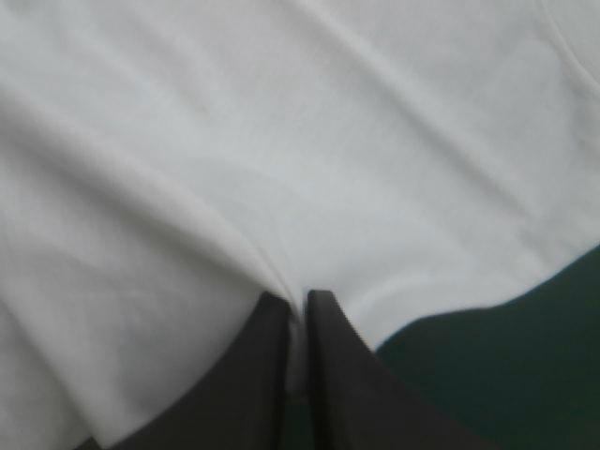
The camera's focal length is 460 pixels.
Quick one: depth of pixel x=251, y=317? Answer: Approx. 10cm.
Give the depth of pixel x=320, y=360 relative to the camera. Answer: Approx. 9cm.
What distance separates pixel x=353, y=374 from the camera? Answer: Approx. 8cm.
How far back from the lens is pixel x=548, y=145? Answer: Approx. 17cm.
